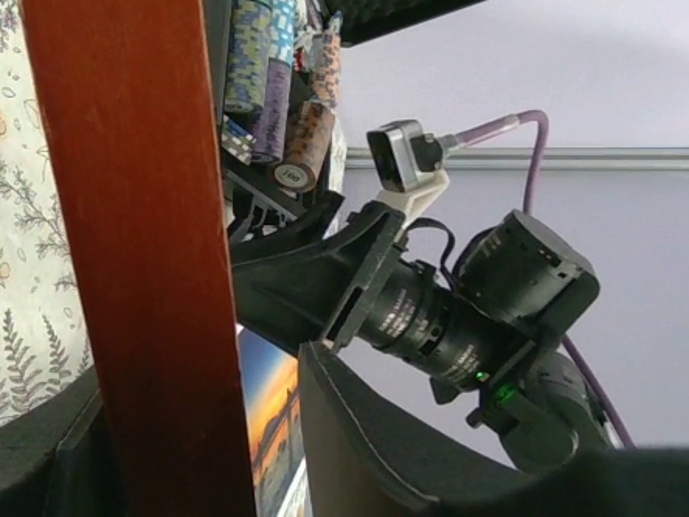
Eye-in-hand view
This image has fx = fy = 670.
The vector from the surface at (470, 454) to the surface at (2, 154) has a length of 27.0 centimeters.
In this image, the depth of the surface at (470, 454) is roughly 8.5 centimeters.
The distance from the camera to the surface at (2, 154) is 28.2 centimeters.
